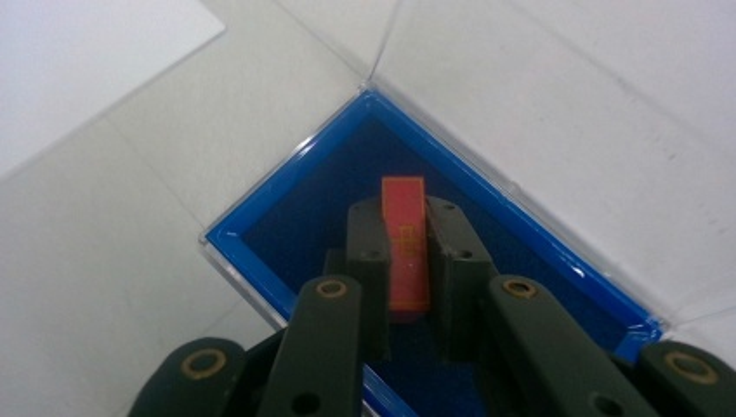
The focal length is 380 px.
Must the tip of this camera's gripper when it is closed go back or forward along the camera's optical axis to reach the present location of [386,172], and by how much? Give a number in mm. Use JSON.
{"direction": "forward", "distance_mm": 23}

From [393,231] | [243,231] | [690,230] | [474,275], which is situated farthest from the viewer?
[690,230]

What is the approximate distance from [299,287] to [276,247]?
0.050 feet

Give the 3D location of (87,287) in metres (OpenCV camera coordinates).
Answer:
(-0.100, 0.028, 0.134)

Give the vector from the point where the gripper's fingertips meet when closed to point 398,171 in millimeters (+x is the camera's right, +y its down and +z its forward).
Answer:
(3, -22, 24)

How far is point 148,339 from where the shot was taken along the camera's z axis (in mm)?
130

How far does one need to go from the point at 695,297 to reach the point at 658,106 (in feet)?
0.275

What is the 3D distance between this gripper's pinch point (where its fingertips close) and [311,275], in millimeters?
32

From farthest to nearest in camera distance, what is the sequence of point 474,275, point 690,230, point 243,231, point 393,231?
point 690,230 → point 243,231 → point 393,231 → point 474,275

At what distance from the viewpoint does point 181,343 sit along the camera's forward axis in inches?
5.11

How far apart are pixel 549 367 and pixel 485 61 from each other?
0.497 feet

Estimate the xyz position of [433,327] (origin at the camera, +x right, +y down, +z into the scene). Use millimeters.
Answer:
(15, 27, 86)

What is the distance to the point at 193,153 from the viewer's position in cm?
15.2

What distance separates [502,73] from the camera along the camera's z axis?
0.169 meters

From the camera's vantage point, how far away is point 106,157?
0.149m

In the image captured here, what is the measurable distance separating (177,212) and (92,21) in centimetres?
10.3

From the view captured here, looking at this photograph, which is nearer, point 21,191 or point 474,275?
point 474,275

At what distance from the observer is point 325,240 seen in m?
0.127

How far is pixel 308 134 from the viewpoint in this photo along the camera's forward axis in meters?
0.156

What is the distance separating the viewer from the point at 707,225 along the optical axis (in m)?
0.152

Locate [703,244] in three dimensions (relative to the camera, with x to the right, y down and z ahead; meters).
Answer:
(0.135, 0.014, 0.149)

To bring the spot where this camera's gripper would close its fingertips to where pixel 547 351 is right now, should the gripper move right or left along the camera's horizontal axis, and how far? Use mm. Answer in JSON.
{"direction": "right", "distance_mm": 18}

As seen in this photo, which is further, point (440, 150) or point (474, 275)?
point (440, 150)

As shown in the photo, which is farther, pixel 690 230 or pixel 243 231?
pixel 690 230

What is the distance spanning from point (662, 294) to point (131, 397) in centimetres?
19.4

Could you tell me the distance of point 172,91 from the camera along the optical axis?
16.0 centimetres

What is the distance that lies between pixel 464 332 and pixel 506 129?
110 mm
